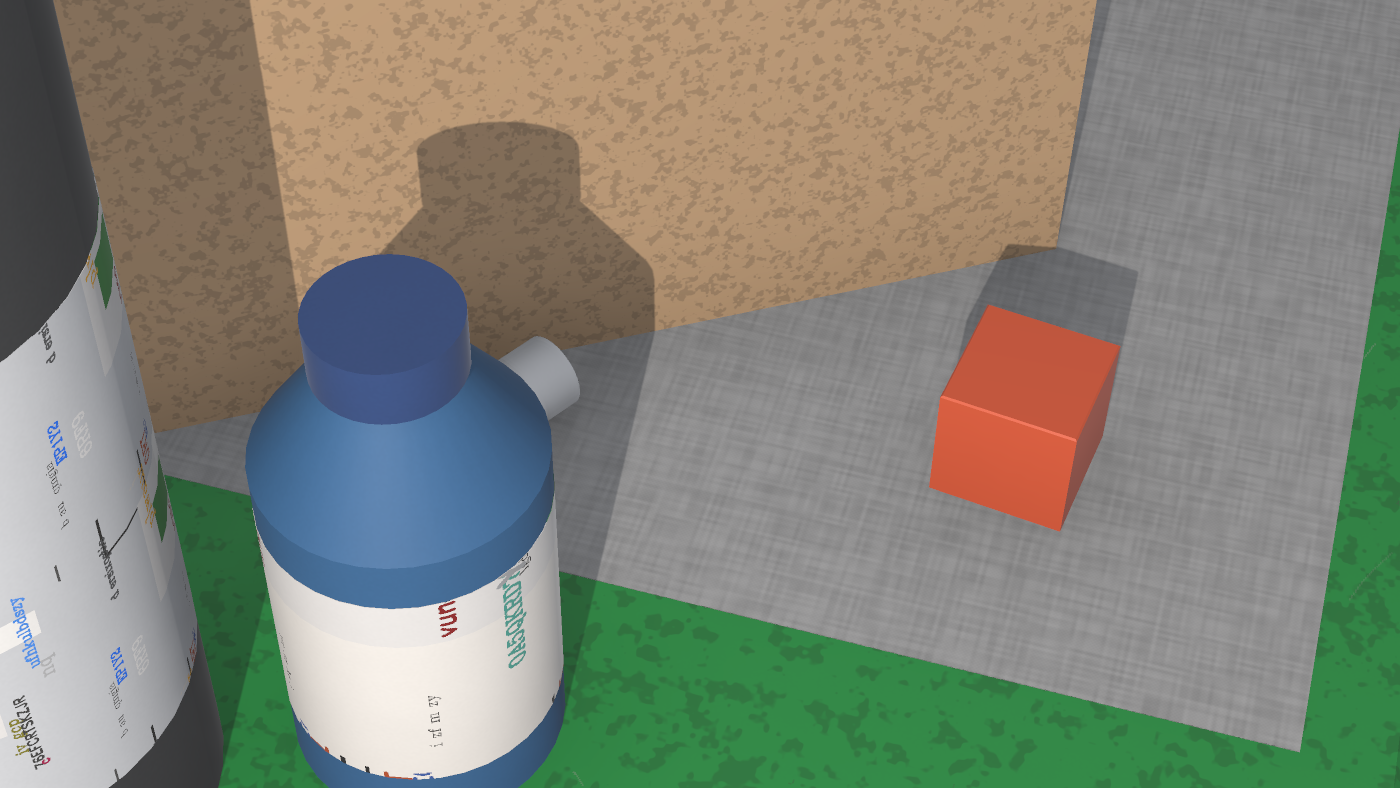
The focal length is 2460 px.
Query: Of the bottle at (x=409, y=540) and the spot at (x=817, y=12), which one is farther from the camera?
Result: spot at (x=817, y=12)
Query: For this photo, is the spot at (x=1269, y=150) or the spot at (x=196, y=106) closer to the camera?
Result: spot at (x=196, y=106)
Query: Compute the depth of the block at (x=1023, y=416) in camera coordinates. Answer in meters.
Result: 0.541
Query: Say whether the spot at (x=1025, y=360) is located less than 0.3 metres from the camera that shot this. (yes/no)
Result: No.
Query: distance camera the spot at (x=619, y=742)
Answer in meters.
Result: 0.520
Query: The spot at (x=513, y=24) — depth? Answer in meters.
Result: 0.519
